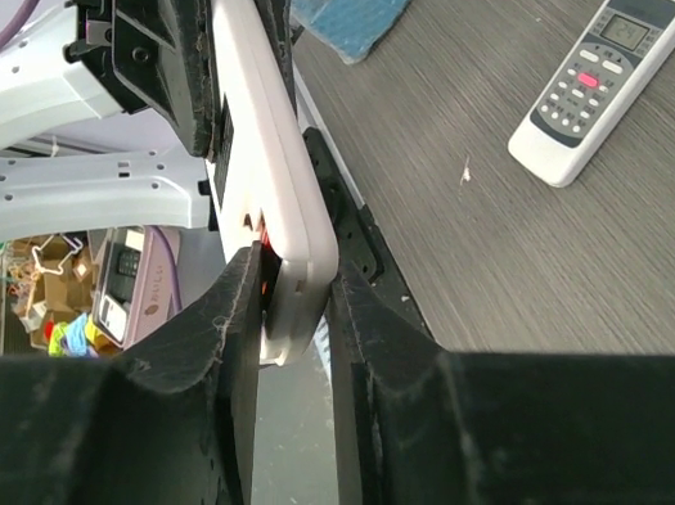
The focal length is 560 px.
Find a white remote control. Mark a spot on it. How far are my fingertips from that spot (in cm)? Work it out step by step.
Where the fingertips would meet: at (297, 261), depth: about 14.9 cm
White remote control: at (644, 17), depth: about 33.5 cm
Forward = object depth - fingertip depth = 33.5 - 14.9 = 18.6 cm
Right of the fingertips: about 20.7 cm
Down from the fingertips: about -12.7 cm
Distance = sqrt(forward^2 + right^2 + down^2) = sqrt(18.6^2 + 20.7^2 + (-12.7)^2) = 30.6 cm
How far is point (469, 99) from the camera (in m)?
0.454
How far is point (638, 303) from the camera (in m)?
0.325
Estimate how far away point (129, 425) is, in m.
0.037
